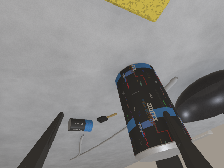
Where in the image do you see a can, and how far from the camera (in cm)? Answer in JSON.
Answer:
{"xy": [147, 113], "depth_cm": 15.0}

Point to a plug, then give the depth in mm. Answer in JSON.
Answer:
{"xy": [170, 83], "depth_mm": 251}

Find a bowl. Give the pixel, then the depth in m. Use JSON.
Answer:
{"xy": [203, 100], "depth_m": 0.331}

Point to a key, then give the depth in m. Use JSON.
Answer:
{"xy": [104, 118], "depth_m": 0.320}

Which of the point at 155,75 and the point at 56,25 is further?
the point at 155,75

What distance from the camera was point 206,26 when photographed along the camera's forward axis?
0.578 feet

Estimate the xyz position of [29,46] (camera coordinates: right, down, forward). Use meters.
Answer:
(-0.094, -0.043, 0.154)

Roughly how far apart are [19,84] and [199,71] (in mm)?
301

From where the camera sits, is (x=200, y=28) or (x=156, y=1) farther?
(x=200, y=28)

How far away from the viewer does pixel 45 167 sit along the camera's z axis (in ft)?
1.94

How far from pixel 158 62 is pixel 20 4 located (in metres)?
0.18

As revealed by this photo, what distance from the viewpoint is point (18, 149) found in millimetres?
379

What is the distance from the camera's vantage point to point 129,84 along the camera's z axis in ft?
0.60

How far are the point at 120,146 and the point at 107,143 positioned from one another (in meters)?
0.09

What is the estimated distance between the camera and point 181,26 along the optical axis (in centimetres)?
16.9

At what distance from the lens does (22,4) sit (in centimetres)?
12.2

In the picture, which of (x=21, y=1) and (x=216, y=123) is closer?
(x=21, y=1)

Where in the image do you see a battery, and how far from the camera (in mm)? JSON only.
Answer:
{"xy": [80, 125], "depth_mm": 289}

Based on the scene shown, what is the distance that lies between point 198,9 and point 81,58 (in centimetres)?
15.2

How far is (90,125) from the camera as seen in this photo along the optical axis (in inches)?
11.87

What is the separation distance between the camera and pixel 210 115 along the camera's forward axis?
333mm

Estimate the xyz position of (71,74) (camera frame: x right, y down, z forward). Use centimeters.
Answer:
(-5.9, -1.4, 19.8)
